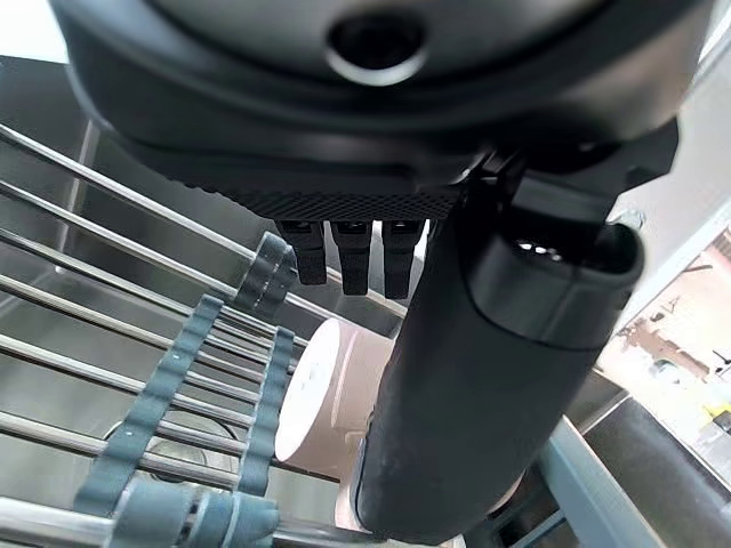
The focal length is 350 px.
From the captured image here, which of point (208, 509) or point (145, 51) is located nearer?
point (145, 51)

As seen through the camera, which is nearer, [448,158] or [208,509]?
[448,158]

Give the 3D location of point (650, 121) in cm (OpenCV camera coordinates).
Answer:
(4.0, -2.5, 5.1)

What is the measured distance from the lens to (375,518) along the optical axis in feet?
0.360

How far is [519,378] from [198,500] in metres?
0.120

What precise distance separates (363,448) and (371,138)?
0.097 meters

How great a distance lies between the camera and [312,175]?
0.063 m

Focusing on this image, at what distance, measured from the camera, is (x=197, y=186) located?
2.62 inches

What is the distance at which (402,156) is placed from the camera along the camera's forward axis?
5.6 cm

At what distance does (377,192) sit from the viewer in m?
0.067

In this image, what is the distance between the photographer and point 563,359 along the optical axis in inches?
2.57

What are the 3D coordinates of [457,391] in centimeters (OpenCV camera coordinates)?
(1.6, 2.2, 7.5)

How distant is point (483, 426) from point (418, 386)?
1.7 cm

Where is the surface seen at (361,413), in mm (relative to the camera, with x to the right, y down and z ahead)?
(-10, 60, 165)

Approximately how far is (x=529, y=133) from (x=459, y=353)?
1.61 inches

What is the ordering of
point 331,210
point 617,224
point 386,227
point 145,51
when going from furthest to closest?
point 386,227, point 331,210, point 617,224, point 145,51

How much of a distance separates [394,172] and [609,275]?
39 millimetres

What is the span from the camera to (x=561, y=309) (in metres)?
0.059

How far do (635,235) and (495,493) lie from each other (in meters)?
0.071

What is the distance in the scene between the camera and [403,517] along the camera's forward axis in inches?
4.10

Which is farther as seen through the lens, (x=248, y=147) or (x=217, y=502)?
(x=217, y=502)

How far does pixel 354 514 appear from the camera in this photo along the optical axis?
0.419 ft

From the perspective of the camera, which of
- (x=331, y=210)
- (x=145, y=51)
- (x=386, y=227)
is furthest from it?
(x=386, y=227)
